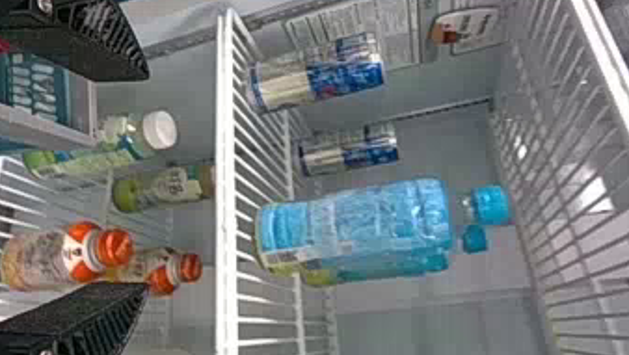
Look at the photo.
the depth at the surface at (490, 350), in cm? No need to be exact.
Estimated at 54 cm.

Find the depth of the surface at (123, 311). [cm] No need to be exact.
It's about 15 cm away.

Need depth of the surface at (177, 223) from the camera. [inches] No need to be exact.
I'd estimate 27 in.

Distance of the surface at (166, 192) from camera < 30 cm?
No

